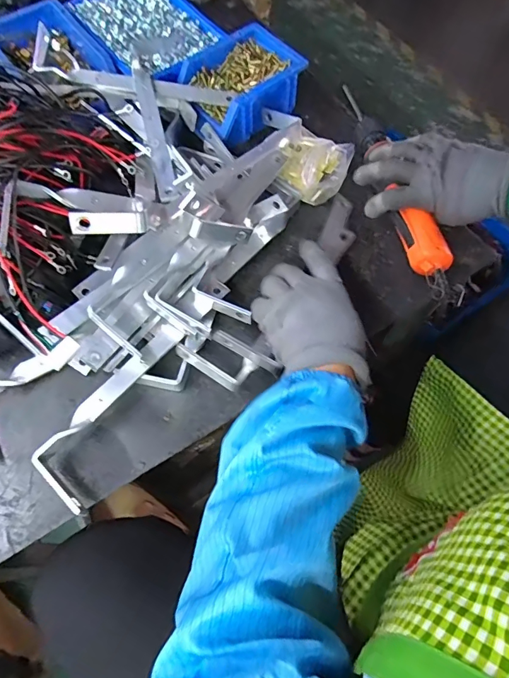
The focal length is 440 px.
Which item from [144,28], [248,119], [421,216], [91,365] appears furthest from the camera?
[144,28]

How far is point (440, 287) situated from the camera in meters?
0.477

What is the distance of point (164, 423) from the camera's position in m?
0.434

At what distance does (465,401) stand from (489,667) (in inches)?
15.26

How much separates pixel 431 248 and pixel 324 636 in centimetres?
37.6

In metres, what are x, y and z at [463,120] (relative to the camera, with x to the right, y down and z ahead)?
(0.816, -0.854, 1.686)

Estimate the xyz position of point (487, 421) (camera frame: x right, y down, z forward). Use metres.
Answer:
(0.262, 0.093, 0.488)

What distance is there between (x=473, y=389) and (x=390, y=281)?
0.161 metres

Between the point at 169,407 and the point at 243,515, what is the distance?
180mm

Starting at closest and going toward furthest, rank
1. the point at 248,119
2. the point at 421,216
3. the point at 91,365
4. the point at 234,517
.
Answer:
the point at 234,517
the point at 91,365
the point at 421,216
the point at 248,119

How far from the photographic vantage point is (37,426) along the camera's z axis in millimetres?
432

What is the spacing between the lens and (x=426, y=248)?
46.8cm

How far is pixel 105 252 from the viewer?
0.484m

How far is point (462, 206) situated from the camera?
46.1 cm

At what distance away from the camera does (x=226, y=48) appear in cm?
57.1

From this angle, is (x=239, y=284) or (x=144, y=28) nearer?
(x=239, y=284)

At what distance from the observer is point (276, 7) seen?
1785mm

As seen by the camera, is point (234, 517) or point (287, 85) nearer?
point (234, 517)

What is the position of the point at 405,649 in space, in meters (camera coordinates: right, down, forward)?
(0.070, 0.144, 0.201)

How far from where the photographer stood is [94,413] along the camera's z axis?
41.0 cm

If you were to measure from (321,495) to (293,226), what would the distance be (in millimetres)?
339

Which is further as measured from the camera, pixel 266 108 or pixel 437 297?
pixel 266 108

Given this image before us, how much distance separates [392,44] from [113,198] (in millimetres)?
2060
